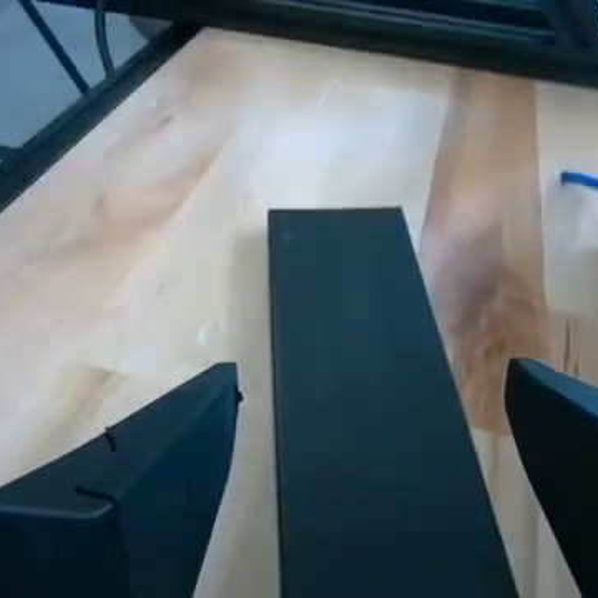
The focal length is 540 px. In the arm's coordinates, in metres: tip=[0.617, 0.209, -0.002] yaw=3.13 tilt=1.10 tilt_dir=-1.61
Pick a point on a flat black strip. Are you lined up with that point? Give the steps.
Flat black strip: at (351, 333)
Where the gripper would land if lowered straight down: (380, 439)
Gap right in the picture: about -0.006 m
Gap up in the picture: about 0.032 m
Picture right, in the arm's axes = (cos(yaw), sin(yaw)) = (cos(3.13), sin(3.13)) = (-1.000, 0.012)
Picture up, in the arm's axes = (-sin(yaw), cos(yaw)) = (-0.012, -1.000)
Move = gap right * picture right + gap up * picture up = -0.006 * (-1.000, 0.012) + 0.032 * (-0.012, -1.000) = (0.006, -0.032) m
Goal = tip + move = (0.617, 0.209) + (0.006, -0.032) = (0.623, 0.177) m
Length of the move = sqrt(0.006^2 + (-0.032)^2) = 0.033 m
Lined up (within 0.02 m)? 0.033 >= 0.02, so no
